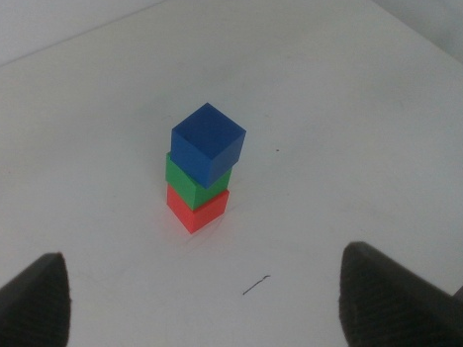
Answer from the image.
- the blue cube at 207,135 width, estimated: 0.069 meters.
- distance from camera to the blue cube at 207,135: 0.418 meters.
